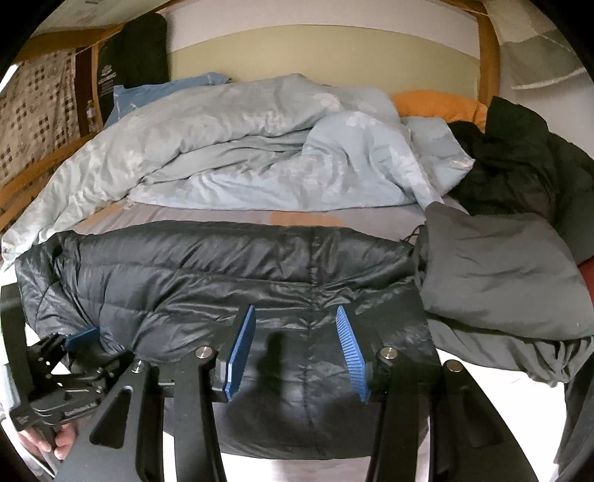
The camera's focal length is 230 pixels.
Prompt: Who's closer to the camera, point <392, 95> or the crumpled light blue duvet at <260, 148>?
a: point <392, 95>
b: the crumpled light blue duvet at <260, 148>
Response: b: the crumpled light blue duvet at <260, 148>

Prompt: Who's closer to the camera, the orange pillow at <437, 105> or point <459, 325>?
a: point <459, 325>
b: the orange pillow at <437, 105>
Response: a: point <459, 325>

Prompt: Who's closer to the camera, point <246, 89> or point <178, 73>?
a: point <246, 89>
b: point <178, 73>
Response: a: point <246, 89>

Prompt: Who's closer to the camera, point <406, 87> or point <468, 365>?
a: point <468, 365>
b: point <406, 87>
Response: a: point <468, 365>

